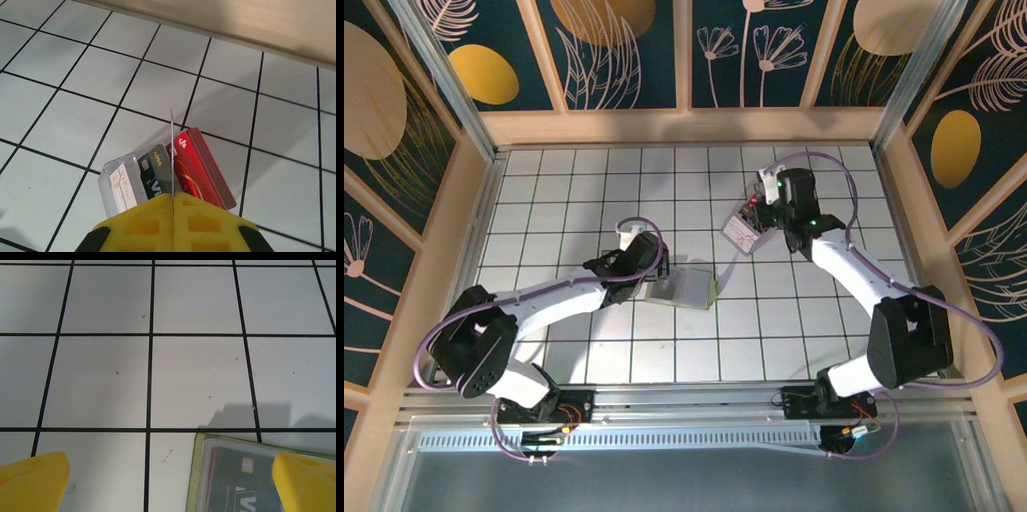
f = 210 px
The photo places point <134, 396> at a depth of 198 mm.
The distance between the lens and the dark credit card located at <241, 483> is 171 mm.
From where the picture was taken, point <211, 297> is about 237 mm away.
Between point <208, 278> and point <170, 379>, the more distant from the lens is point <208, 278>.
The z-distance from the camera to point <235, 301> is 235 mm.
The camera is separated from point <312, 339> by 219 mm.
